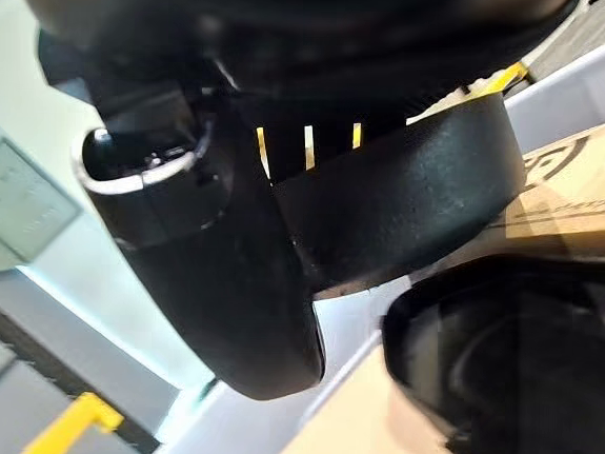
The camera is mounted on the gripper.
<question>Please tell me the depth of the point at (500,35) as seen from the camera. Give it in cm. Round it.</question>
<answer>5 cm</answer>
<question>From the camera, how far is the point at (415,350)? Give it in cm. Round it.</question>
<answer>17 cm</answer>
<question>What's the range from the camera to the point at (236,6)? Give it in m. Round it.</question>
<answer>0.04 m</answer>
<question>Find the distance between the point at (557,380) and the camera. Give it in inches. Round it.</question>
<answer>5 in</answer>
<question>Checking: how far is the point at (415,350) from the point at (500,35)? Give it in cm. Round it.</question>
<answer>16 cm</answer>
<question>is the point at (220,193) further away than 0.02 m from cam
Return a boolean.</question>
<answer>true</answer>
